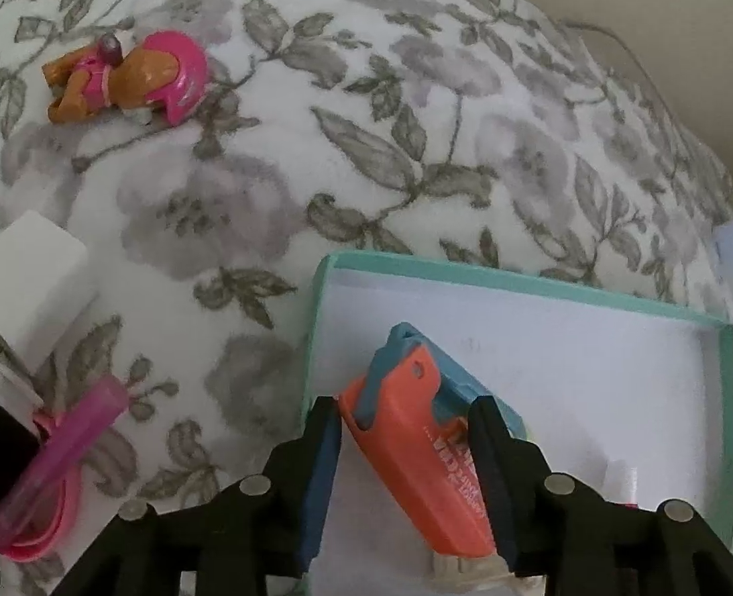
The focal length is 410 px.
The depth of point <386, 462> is 12 centimeters.
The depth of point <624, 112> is 28 centimeters.
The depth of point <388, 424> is 12 centimeters.
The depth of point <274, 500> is 8 centimeters.
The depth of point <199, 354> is 14 centimeters.
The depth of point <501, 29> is 25 centimeters.
